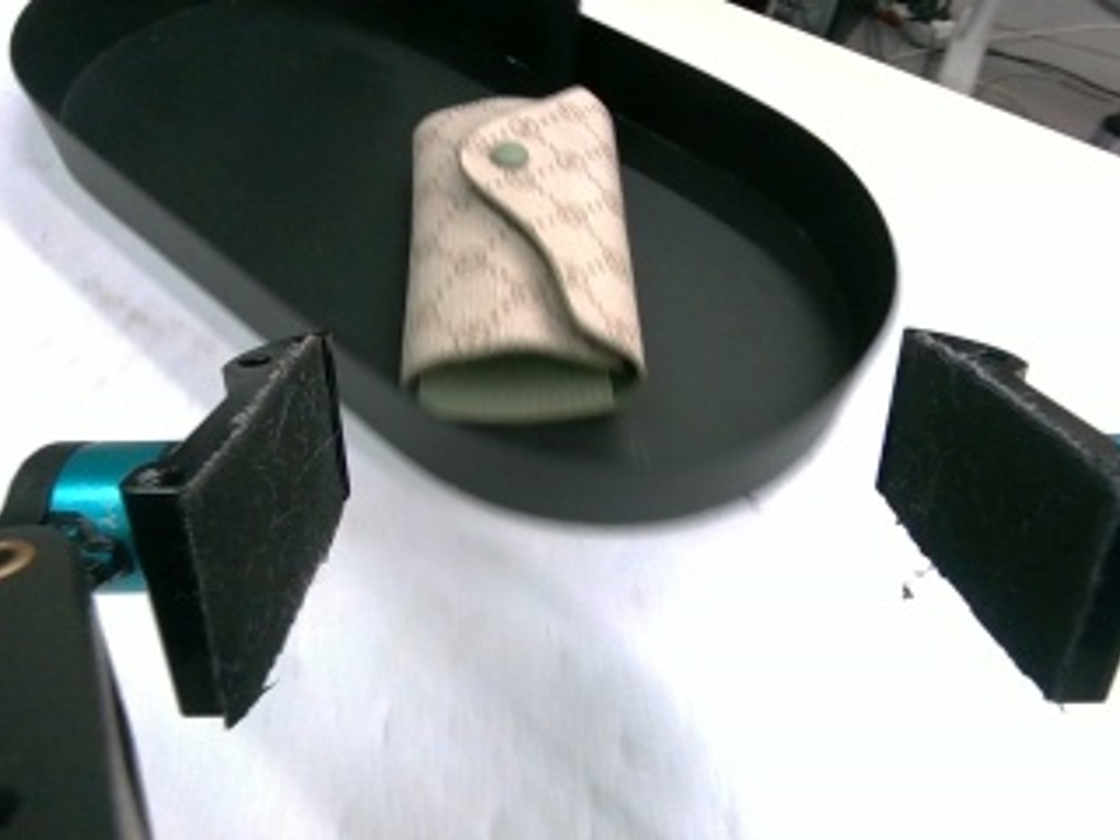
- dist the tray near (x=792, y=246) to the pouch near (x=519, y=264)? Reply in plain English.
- About 0.098 m apart.
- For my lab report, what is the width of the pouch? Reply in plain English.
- 0.059 m wide.
